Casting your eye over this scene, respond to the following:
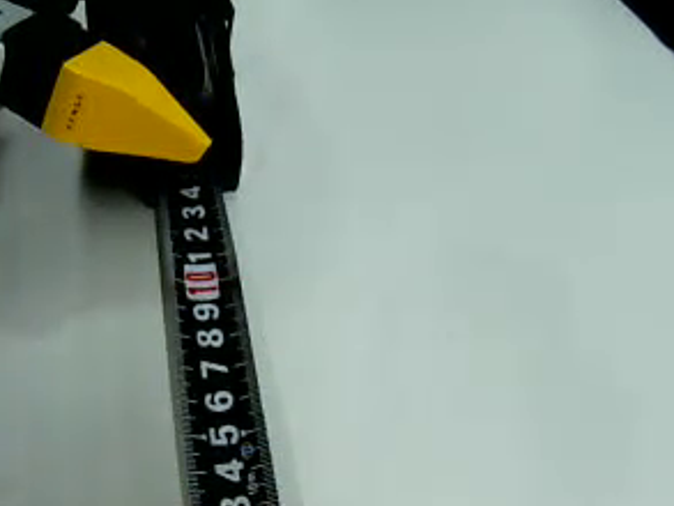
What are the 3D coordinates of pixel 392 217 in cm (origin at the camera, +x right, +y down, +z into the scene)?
(2.1, -1.4, 18.1)

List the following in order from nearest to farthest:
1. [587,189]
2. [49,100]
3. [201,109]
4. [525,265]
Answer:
1. [49,100]
2. [201,109]
3. [525,265]
4. [587,189]

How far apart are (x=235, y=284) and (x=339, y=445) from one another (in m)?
0.056

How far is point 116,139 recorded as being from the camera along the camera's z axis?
0.129 meters

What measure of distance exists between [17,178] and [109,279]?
0.084m

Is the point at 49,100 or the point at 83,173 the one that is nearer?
the point at 49,100

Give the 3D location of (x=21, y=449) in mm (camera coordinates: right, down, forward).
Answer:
(-100, 60, 123)

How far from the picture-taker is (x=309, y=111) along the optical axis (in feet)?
0.693

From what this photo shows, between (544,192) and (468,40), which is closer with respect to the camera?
(544,192)

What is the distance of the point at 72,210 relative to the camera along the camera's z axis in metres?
0.177

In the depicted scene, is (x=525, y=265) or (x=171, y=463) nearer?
(x=171, y=463)

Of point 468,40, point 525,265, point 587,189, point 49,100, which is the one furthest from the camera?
point 468,40

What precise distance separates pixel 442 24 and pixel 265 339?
0.219 meters

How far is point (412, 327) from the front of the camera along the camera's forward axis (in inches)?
6.17

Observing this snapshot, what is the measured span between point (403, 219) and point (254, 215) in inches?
2.16

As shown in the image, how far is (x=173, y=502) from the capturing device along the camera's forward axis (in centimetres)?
12.0

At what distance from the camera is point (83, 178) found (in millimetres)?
187

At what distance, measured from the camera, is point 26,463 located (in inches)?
4.76

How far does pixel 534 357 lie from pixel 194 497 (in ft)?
0.385

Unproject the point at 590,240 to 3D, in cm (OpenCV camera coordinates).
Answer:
(10.6, -1.0, 18.5)

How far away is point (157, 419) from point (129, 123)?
0.089 m

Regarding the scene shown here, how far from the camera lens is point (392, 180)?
0.627 feet

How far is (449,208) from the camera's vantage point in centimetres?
18.6
